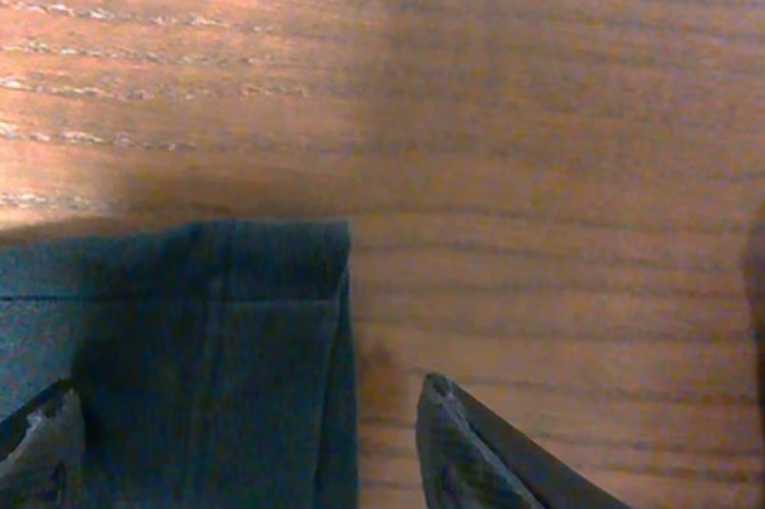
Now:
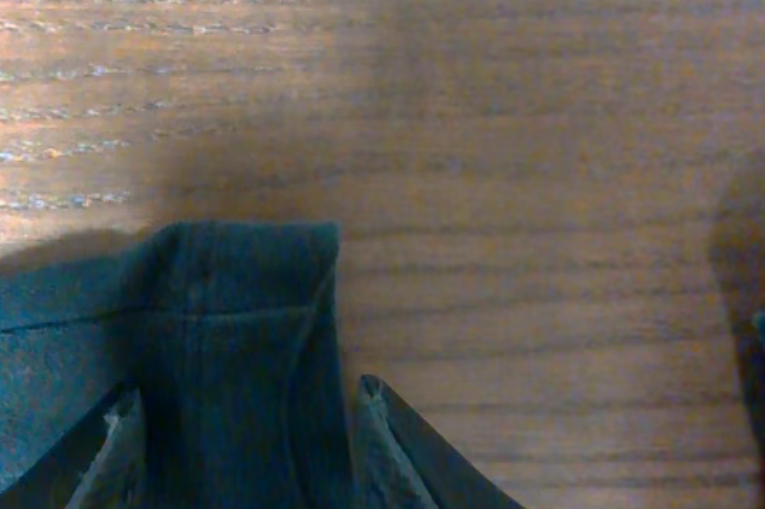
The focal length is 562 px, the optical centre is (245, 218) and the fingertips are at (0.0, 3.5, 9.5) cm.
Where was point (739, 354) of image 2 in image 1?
[760, 359]
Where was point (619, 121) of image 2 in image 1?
[672, 131]
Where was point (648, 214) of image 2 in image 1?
[690, 221]
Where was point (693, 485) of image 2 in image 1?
[706, 479]
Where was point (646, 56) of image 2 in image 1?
[700, 75]
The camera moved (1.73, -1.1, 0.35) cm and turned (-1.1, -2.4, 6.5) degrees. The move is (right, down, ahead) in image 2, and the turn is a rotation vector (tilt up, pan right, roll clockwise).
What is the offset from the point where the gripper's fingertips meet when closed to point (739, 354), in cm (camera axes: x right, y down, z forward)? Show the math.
In image 1: (760, 359)
Lens distortion: small
Without the rotation = (760, 359) rotated by (1.1, 2.4, -6.5) degrees = (816, 291)
Shift in x = 816 - 739 = 77 px
Pixels from centre = 816 - 245 = 571 px
Depth = (focal length * move right - pixels from centre * move ahead) / shift = (562 * 1.73 - 571 * 0.35) / 77 = (972.26 - 199.85) / 77 = 772.41 / 77 = 10.0 cm
Right of the camera = (x - centre x) * depth / focal length = (739 - 245) * 10.0 / 562 = 8.8 cm
Down from the camera = (y - centre y) * depth / focal length = (354 - 218) * 10.0 / 562 = 2.4 cm
Offset = (right, down, depth) - fingertips = (8.8, 2.4, 10.0) - (0.0, 3.5, 9.5) = (8.8, -1.1, 0.5) cm
Between the fingers? no
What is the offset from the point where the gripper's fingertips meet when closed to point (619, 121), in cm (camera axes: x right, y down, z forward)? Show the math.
In image 1: (672, 131)
Lens distortion: small
Without the rotation = (672, 131) rotated by (1.1, 2.4, -6.5) degrees = (698, 66)
Shift in x = 698 - 619 = 79 px
Pixels from centre = 698 - 245 = 453 px
Depth = (focal length * move right - pixels from centre * move ahead) / shift = (562 * 1.73 - 453 * 0.35) / 79 = (972.26 - 158.55) / 79 = 813.71 / 79 = 10.3 cm
Right of the camera = (x - centre x) * depth / focal length = (619 - 245) * 10.3 / 562 = 6.9 cm
Down from the camera = (y - centre y) * depth / focal length = (121 - 218) * 10.3 / 562 = -1.8 cm
Offset = (right, down, depth) - fingertips = (6.9, -1.8, 10.3) - (0.0, 3.5, 9.5) = (6.9, -5.3, 0.8) cm
Between the fingers? no
